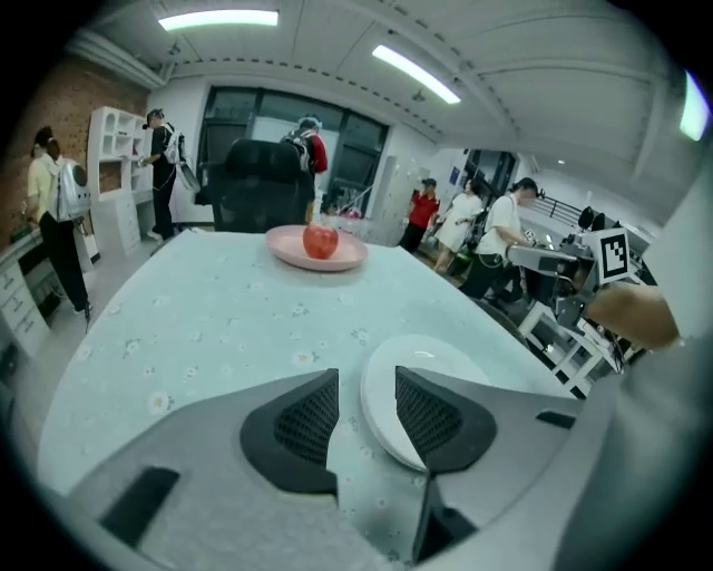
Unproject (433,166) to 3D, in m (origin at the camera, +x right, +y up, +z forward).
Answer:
(1.755, 2.930, 3.454)

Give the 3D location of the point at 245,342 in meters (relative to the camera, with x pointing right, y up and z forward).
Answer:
(-0.128, -0.063, 0.160)

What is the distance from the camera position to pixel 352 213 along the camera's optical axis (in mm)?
3440

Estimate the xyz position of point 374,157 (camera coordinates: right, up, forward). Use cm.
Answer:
(27.8, 282.3, 318.7)

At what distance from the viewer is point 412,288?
37.2 cm

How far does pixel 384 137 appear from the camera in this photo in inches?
116.77

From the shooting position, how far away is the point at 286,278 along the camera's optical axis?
0.937ft

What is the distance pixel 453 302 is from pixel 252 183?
921 millimetres

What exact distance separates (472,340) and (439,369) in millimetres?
122

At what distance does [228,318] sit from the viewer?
177 mm

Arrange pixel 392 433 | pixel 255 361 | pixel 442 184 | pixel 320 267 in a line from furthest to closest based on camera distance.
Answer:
pixel 442 184 → pixel 320 267 → pixel 255 361 → pixel 392 433

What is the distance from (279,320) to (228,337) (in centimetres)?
6.4

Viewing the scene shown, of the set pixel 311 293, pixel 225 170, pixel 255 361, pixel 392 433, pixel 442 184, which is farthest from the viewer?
pixel 442 184

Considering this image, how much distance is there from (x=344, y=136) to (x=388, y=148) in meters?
0.92

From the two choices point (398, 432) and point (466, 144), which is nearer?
point (398, 432)

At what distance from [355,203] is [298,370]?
3959 millimetres

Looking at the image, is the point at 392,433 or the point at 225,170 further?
the point at 225,170

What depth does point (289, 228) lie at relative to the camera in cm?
42.2

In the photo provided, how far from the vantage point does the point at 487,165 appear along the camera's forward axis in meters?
4.29

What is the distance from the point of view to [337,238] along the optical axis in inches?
14.25

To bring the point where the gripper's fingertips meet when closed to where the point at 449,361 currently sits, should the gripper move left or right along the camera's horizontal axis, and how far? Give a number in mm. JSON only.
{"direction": "right", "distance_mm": 105}

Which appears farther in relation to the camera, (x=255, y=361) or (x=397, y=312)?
(x=397, y=312)

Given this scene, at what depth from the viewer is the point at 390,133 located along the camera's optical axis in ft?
9.16

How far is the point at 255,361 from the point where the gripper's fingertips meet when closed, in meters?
0.12

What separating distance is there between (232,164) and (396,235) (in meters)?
3.38

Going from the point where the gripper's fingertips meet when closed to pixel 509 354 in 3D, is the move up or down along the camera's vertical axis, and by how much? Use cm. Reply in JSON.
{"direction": "down", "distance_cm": 7.4}

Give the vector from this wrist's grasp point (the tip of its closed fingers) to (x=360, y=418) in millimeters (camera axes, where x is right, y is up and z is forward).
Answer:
(-10, -66, 19)
